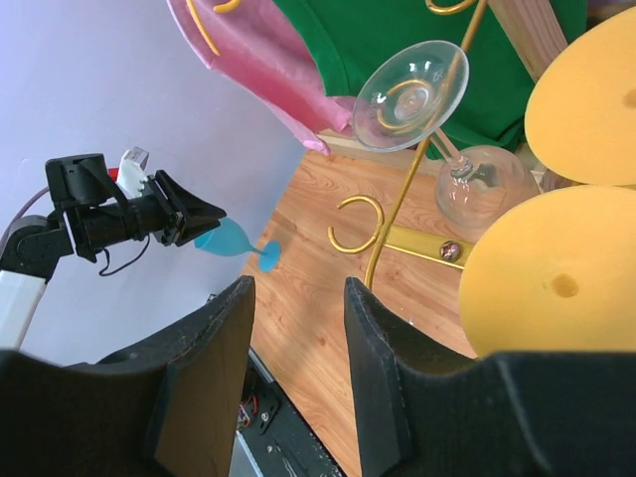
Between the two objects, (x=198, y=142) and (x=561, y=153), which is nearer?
(x=561, y=153)

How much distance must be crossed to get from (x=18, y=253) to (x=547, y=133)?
556mm

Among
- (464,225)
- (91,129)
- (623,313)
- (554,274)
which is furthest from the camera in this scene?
(91,129)

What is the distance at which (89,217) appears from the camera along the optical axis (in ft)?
1.646

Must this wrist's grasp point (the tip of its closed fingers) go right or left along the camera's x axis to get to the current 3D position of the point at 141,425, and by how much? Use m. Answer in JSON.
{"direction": "left", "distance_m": 0.019}

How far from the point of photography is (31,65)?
658 millimetres

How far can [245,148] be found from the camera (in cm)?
91.3

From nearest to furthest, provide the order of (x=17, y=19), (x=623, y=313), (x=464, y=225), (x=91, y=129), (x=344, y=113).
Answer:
(x=623, y=313) → (x=464, y=225) → (x=344, y=113) → (x=17, y=19) → (x=91, y=129)

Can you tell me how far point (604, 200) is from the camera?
0.130m

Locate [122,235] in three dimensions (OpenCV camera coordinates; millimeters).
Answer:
(-266, -1, 531)

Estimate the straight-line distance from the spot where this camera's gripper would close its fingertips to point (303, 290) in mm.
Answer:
603

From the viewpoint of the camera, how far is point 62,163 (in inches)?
18.80

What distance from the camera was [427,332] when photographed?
531 mm

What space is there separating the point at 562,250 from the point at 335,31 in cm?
29.6

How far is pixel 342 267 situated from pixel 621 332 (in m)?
0.586

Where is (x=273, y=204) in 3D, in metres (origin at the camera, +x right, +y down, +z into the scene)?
(-0.108, -0.083, 1.011)

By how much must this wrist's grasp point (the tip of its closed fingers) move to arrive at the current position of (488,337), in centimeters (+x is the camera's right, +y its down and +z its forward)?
(7.0, 1.8, -0.8)

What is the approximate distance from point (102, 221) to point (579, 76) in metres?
0.529

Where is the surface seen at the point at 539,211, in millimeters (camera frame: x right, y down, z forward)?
(86, -9, 147)

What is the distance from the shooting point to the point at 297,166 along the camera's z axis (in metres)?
1.007

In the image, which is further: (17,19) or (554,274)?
(17,19)

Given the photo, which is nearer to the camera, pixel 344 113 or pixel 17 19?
pixel 344 113

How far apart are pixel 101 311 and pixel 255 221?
409 millimetres

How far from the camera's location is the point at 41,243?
476 mm

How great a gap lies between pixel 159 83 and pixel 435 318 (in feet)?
2.231

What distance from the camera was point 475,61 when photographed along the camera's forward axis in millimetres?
409

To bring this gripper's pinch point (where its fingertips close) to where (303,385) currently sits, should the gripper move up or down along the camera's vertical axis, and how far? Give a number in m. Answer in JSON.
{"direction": "down", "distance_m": 0.234}
